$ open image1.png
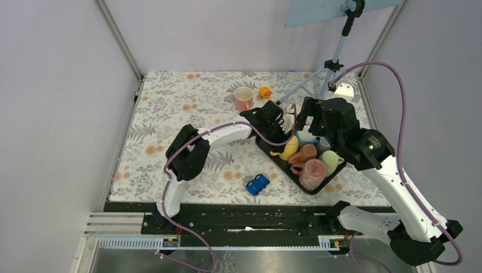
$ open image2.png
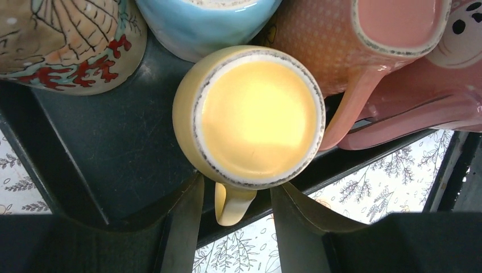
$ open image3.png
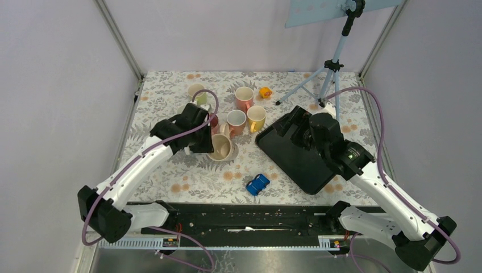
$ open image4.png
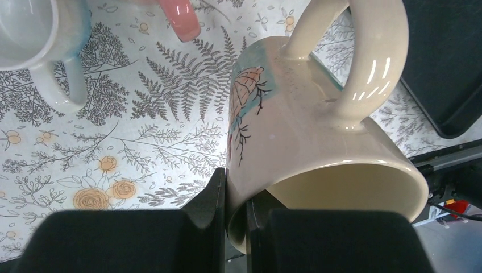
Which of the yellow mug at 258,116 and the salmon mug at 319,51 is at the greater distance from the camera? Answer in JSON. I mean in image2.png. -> {"result": "salmon mug"}
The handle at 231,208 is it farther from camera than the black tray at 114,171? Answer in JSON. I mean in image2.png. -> {"result": false}
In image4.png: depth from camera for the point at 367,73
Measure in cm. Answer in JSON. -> {"result_cm": 7.5}
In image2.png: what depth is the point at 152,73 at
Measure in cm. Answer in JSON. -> {"result_cm": 18.3}
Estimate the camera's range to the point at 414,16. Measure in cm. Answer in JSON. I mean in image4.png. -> {"result_cm": 32.2}
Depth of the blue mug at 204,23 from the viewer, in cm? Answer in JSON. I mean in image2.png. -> {"result_cm": 10.7}
